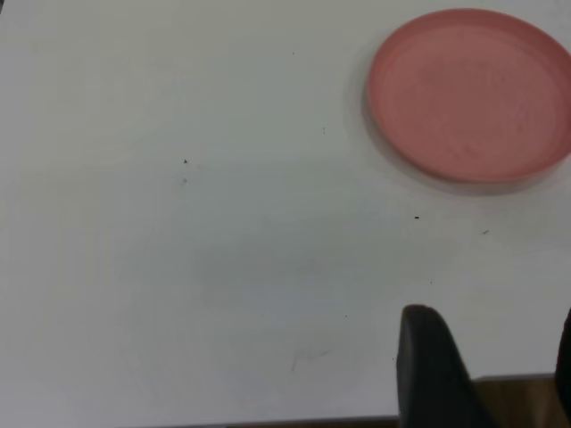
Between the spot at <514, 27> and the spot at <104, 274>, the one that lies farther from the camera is the spot at <514, 27>.
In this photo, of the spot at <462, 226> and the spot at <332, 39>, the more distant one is the spot at <332, 39>.
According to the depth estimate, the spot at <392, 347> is 11.6 centimeters from the camera.
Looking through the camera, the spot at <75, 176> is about 49.4 centimeters away.
